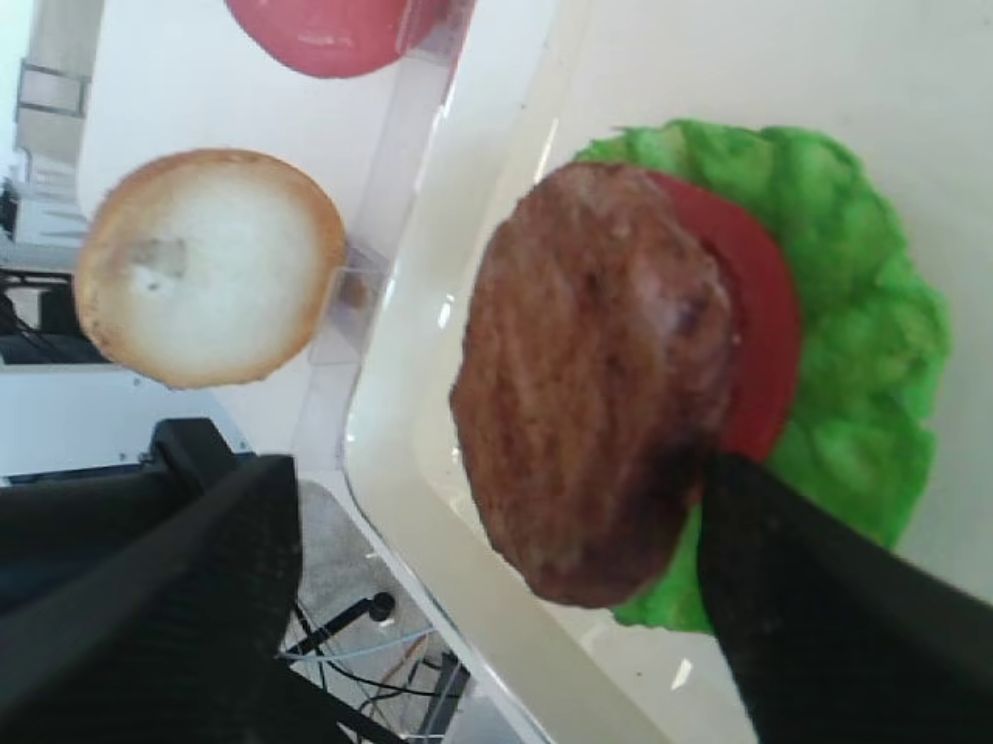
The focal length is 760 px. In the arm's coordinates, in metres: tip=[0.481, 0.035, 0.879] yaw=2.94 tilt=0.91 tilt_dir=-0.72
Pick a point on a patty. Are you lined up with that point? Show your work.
Patty: at (598, 374)
Going straight down, the gripper lands at: (557, 492)
Error right in the picture ≈ 0.009 m
Error up in the picture ≈ 0.020 m
Picture right, in the arm's axes = (cos(yaw), sin(yaw)) = (cos(2.94), sin(2.94)) = (-0.980, 0.200)
Picture up, in the arm's axes = (-sin(yaw), cos(yaw)) = (-0.200, -0.980)
Move = error right · picture right + error up · picture up = 0.009 · (-0.980, 0.200) + 0.020 · (-0.200, -0.980) = (-0.013, -0.018) m
Goal = tip + move = (0.481, 0.035) + (-0.013, -0.018) = (0.468, 0.017) m
Distance to move = √((-0.013)² + (-0.018)²) = 0.022 m
Lined up (within 0.02 m)? 0.022 ≥ 0.02, so no
